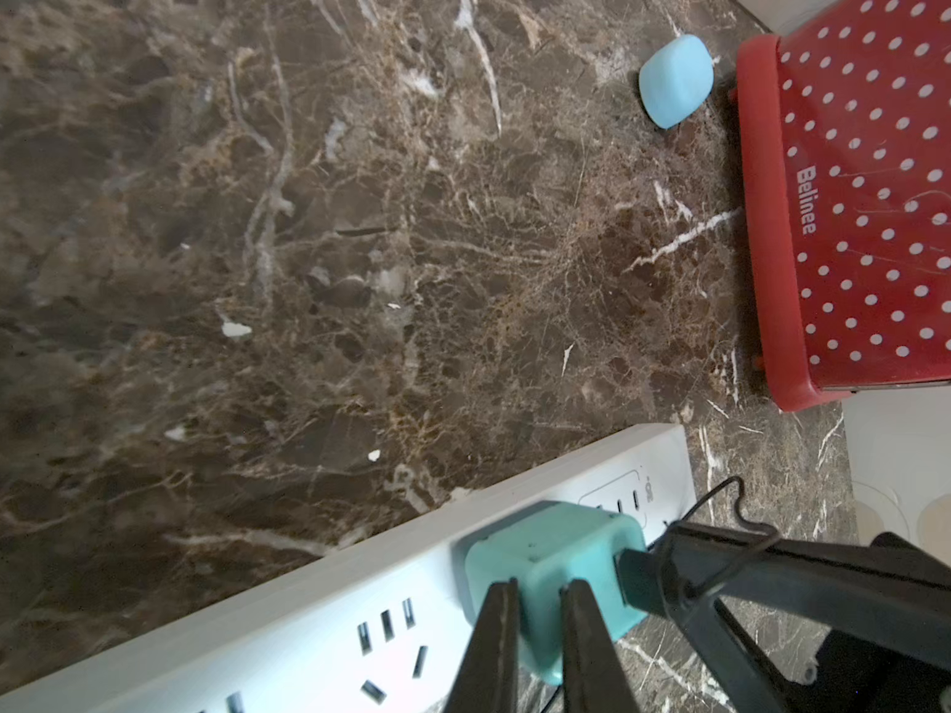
- To keep the red white-dotted toaster at pixel (910, 192) from colliding with the white plastic power strip at pixel (308, 614), which sideways direction in the image should it not be moved, left or right?
- Left
- Would shoving the pale-blue rounded plastic case at pixel (677, 79) leftward bring it closer to the middle of the picture?
- Yes
- Suppose a hand passes sideways just in front of the lens, blocking the teal plastic charger cube at pixel (545, 563) later than the white plastic power strip at pixel (308, 614). From which side, left or right, did it enter?
- Left
- If the robot turns its camera a little to the right, does the red white-dotted toaster at pixel (910, 192) move toward the middle of the view?
- Yes
